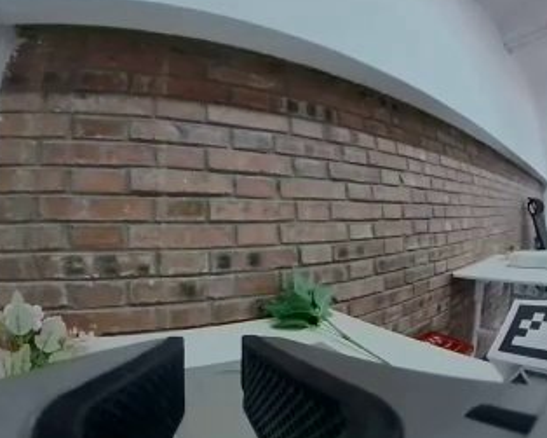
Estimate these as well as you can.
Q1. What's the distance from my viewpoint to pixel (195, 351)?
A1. 434 mm.

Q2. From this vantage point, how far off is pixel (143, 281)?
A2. 487 mm.

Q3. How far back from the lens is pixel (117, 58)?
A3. 465 mm.

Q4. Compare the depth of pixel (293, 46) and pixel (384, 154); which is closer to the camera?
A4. Pixel (293, 46).

